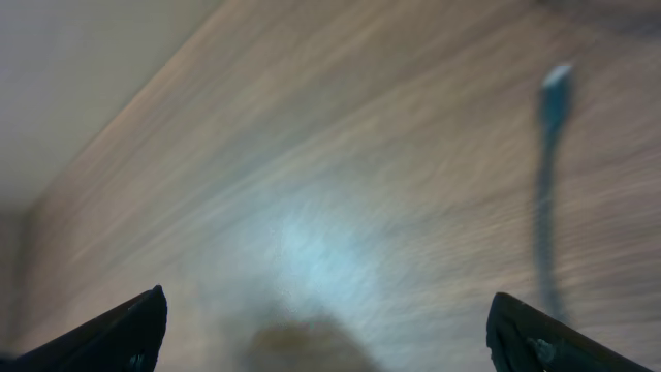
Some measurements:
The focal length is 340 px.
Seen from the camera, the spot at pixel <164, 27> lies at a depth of 42.5 centimetres.
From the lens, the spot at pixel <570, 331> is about 6.9 centimetres away.
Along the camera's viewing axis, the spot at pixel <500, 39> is 20.9 centimetres out.
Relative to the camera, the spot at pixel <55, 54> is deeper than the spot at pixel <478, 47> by 20.8 centimetres.
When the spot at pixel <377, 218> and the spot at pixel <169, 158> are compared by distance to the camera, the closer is the spot at pixel <377, 218>.
